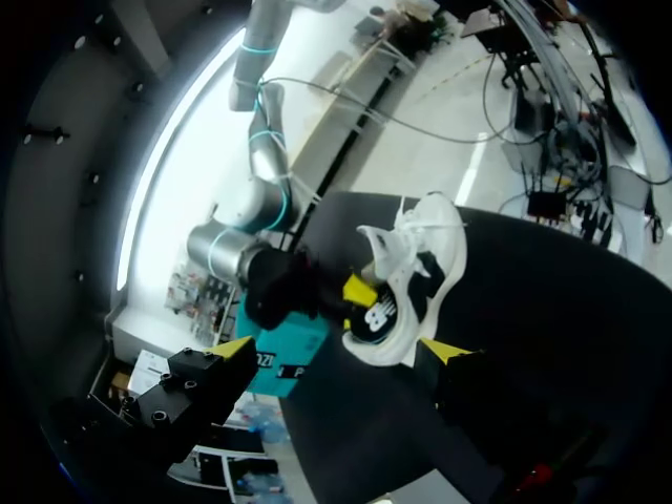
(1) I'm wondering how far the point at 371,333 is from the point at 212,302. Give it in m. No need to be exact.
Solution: 3.2 metres
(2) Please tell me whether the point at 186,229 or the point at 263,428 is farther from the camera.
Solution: The point at 186,229
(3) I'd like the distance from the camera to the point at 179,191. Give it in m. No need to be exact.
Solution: 2.4 metres
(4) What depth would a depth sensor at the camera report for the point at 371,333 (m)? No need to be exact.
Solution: 0.3 metres
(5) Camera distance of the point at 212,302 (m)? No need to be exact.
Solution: 2.8 metres
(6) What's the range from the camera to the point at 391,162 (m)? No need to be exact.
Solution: 2.1 metres
